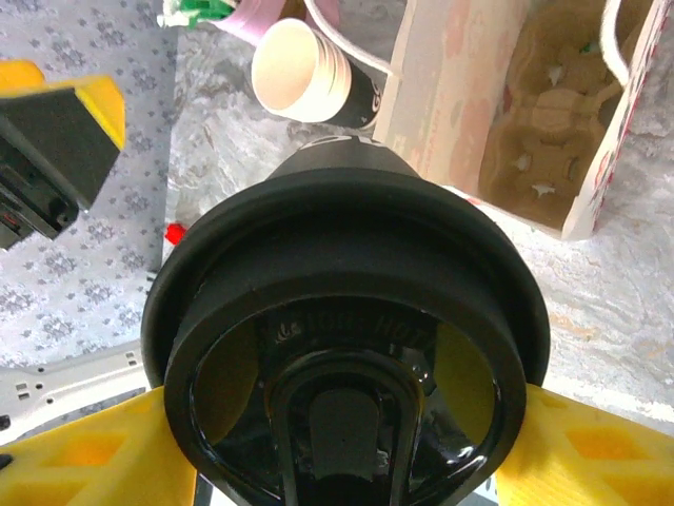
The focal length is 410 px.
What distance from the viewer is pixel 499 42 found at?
353 mm

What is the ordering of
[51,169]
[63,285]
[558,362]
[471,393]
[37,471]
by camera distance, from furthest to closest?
[63,285] → [558,362] → [51,169] → [471,393] → [37,471]

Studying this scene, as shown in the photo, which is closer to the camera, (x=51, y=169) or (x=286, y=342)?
(x=286, y=342)

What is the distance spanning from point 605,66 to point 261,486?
1.444 ft

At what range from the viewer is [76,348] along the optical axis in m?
0.741

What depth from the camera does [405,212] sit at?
0.260 feet

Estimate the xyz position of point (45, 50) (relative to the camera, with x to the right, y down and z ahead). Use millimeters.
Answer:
(-459, -319, 639)

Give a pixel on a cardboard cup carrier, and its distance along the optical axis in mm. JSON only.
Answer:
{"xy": [542, 116], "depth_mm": 361}

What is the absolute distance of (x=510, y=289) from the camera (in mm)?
84

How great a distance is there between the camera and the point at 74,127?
0.626ft

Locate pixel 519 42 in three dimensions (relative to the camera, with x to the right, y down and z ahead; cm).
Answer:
(17.1, -19.9, 38.5)

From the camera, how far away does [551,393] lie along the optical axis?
3.34 inches

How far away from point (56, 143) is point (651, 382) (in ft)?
1.595

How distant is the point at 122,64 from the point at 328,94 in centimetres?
53.0

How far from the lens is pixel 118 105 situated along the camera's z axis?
21.5 cm

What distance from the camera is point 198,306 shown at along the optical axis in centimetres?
7.5

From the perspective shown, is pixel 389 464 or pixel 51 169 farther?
pixel 51 169

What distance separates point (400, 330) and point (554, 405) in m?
0.035
